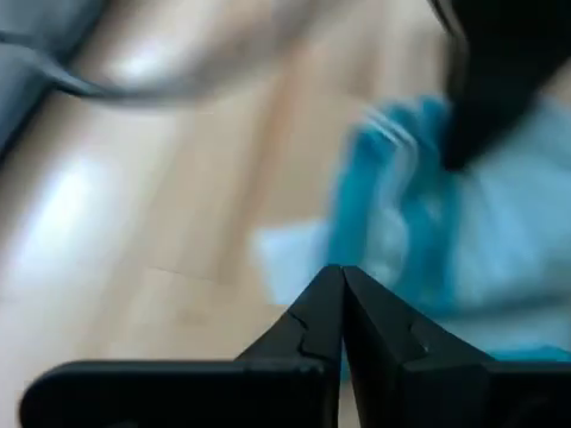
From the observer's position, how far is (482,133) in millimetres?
154

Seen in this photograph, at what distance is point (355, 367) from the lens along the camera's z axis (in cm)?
8.5

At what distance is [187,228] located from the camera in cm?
17.8

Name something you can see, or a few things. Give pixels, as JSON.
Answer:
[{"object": "towel", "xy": [524, 226]}]

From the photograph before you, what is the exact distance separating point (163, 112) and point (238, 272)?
0.342 ft

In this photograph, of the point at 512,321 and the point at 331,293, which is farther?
the point at 512,321

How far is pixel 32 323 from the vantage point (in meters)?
0.171

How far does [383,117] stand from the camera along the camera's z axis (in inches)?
7.17

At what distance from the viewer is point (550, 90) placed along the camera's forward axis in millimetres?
176

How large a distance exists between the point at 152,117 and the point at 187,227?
2.86 inches

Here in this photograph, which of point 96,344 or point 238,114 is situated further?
point 238,114

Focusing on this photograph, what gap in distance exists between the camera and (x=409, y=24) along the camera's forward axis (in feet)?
0.694

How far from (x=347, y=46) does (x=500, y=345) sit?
0.166 meters

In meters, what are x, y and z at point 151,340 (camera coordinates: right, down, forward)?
(-0.053, 0.051, 0.158)

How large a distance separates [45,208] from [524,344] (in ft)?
0.721

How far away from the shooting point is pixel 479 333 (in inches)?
5.36

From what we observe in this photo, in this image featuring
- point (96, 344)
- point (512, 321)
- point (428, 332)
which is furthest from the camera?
point (96, 344)

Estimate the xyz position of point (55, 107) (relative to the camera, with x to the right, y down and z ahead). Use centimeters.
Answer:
(-13.1, -6.1, 22.9)
